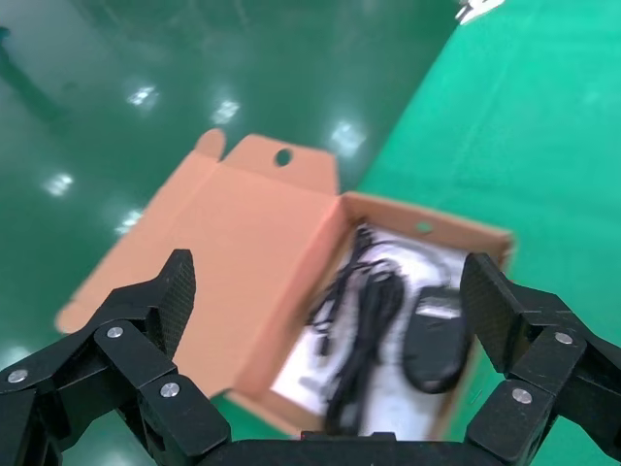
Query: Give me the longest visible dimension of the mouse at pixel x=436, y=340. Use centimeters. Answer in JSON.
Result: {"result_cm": 9.2}
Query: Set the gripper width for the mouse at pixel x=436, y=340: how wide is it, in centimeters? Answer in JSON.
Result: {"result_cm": 5.1}
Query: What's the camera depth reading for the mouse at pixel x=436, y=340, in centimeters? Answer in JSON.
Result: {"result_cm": 35.0}
